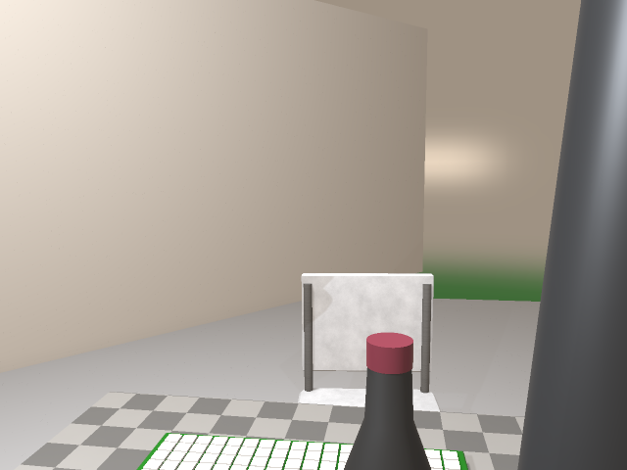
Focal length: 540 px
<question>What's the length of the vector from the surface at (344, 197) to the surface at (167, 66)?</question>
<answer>~1.95 meters</answer>
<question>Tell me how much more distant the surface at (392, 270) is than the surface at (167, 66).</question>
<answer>Approximately 1.83 meters.</answer>
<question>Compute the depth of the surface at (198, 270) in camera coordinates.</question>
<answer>Roughly 3.95 meters from the viewpoint.</answer>
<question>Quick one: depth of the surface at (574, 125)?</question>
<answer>It's roughly 0.16 meters from the lens.</answer>
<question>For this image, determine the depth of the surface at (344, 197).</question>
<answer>About 4.90 meters.</answer>
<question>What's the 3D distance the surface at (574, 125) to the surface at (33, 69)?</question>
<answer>Roughly 3.51 meters.</answer>
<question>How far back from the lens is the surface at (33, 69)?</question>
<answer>I'd estimate 3.10 meters.</answer>
